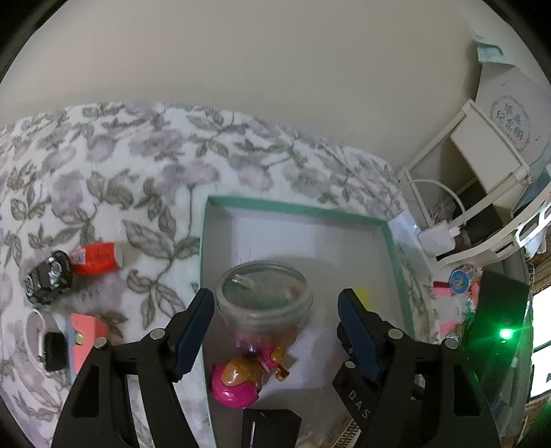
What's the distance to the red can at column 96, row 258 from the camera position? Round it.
It's 0.13 meters away.

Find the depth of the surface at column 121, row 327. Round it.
Depth: 0.13 meters.

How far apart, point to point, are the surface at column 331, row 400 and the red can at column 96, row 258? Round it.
Best guess: 0.25 meters.

